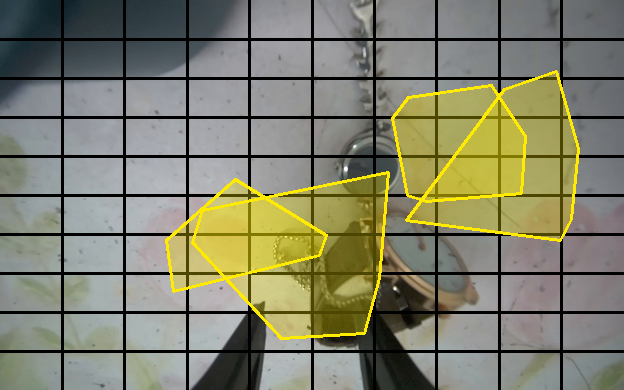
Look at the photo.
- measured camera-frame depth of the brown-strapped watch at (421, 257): 8.1 centimeters
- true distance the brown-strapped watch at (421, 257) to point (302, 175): 5.5 centimeters
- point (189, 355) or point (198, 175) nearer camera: point (198, 175)
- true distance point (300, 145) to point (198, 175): 4.6 centimeters
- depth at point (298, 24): 7.5 centimeters
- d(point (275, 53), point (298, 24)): 1.2 centimeters
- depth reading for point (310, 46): 7.7 centimeters
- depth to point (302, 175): 9.5 centimeters
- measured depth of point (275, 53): 7.8 centimeters
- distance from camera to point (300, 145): 9.0 centimeters
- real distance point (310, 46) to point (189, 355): 17.6 centimeters
